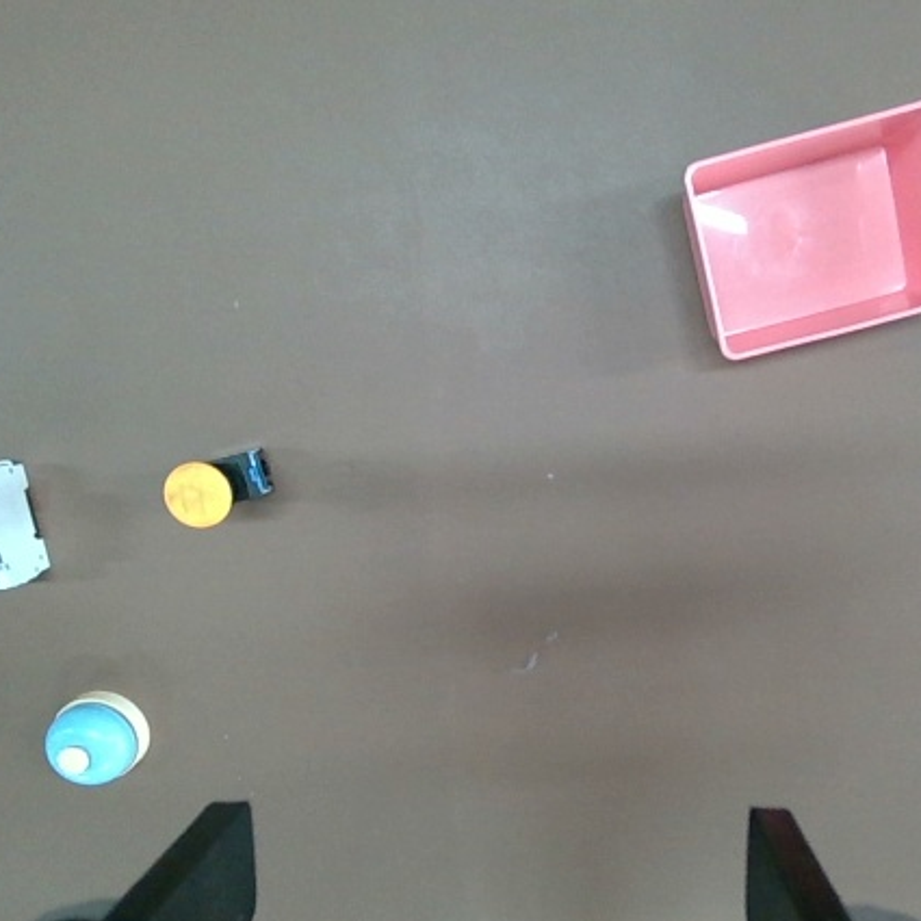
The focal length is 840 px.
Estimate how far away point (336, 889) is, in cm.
63.5
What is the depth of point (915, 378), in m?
0.55
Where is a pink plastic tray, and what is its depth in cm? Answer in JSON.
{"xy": [826, 232], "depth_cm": 52.3}
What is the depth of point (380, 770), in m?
0.61
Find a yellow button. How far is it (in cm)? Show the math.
Pixel: (196, 488)
Opposite edges: (165, 495), (232, 495)
Size in pixels = 232 - 165 = 67 px
Physical size: about 3.9 cm
Depth = focal length * physical size / size in pixels = 840 * 3.9 / 67 = 48.9 cm
